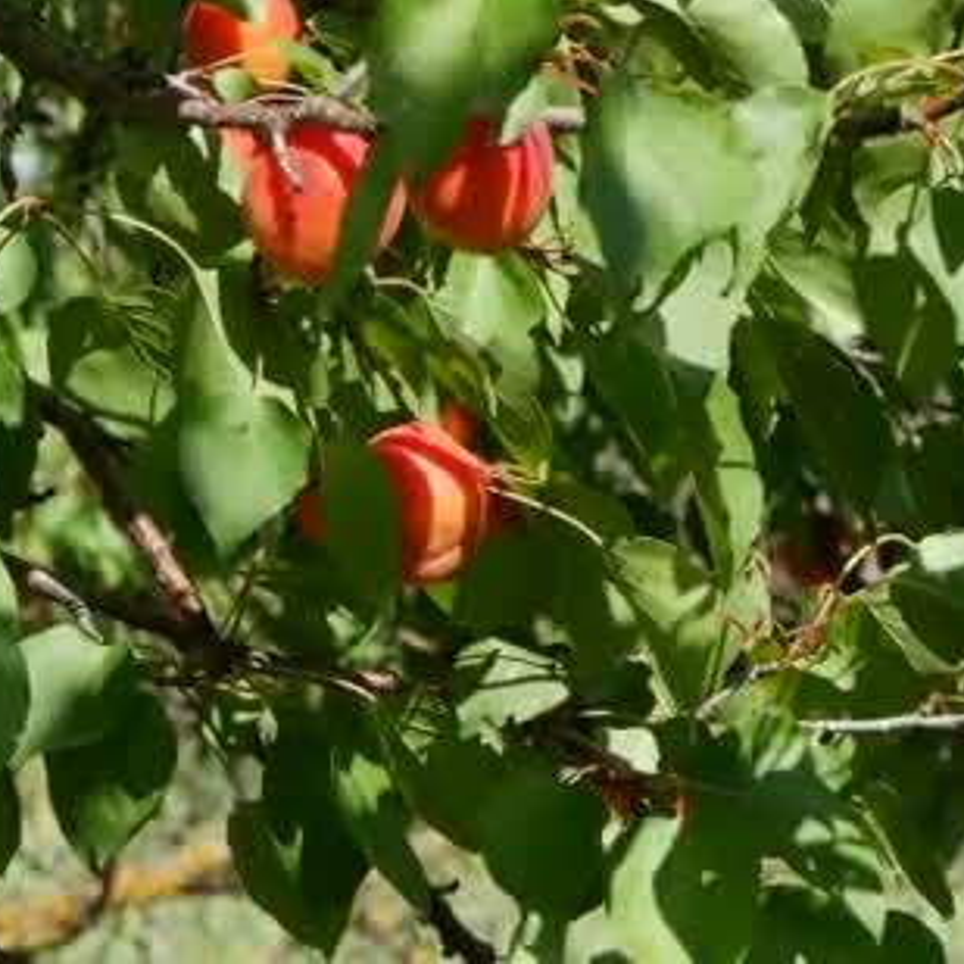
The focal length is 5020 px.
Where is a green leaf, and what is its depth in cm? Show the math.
Pixel: (232, 432)
Edges: (198, 282), (254, 531)
Size in the image = √((254 - 198)² + (531 - 282)²) = 255 px
Actual size ≈ 6.8 cm
Distance = focal length · actual size / size in the image = 5020 · 6.8 / 255 = 133.9 cm
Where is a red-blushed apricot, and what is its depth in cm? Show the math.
Pixel: (425, 500)
Edges: (310, 491), (491, 522)
Size in the image = √((491 - 310)² + (522 - 491)²) = 184 px
Actual size ≈ 5.2 cm
Distance = focal length · actual size / size in the image = 5020 · 5.2 / 184 = 141.9 cm
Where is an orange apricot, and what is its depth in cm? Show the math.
Pixel: (307, 204)
Edges: (282, 272), (332, 129)
Size in the image = √((332 - 282)² + (272 - 129)²) = 151 px
Actual size ≈ 3.9 cm
Distance = focal length · actual size / size in the image = 5020 · 3.9 / 151 = 129.7 cm
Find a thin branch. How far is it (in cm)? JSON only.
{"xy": [912, 722], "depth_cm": 138.1}
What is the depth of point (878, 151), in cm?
131.8
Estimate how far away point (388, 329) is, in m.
1.410
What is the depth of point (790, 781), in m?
1.359
